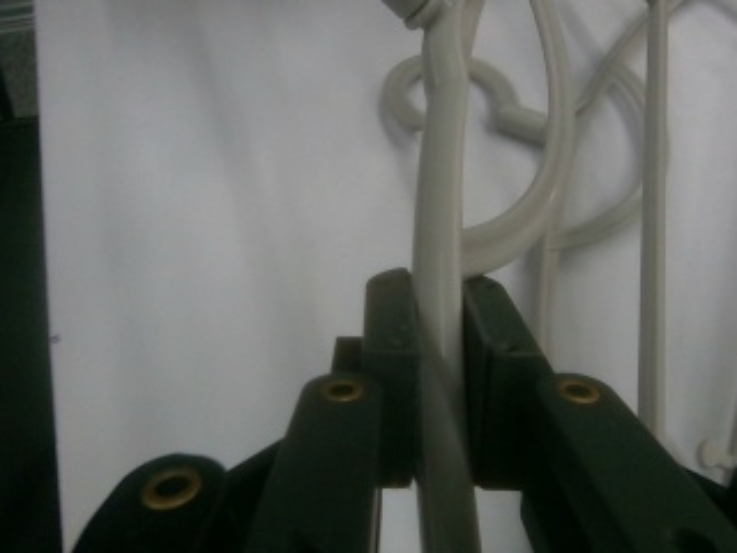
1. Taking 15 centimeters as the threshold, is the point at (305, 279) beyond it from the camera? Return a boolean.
True
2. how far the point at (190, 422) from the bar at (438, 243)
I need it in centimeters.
approx 13.2 centimeters
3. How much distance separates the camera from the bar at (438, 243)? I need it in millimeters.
It's roughly 91 millimeters from the lens.
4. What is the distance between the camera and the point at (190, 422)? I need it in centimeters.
18.1 centimeters, roughly.
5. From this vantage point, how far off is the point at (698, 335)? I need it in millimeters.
Roughly 198 millimeters.
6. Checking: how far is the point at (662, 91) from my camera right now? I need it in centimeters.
25.1 centimeters from the camera.
